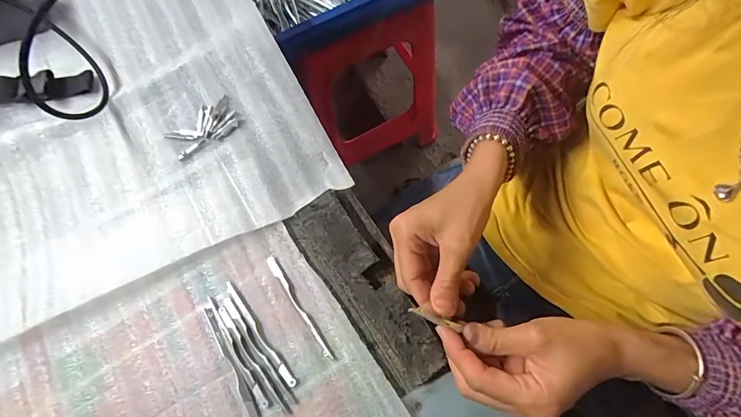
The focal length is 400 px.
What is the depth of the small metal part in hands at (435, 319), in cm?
29.5
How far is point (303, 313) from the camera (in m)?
0.339
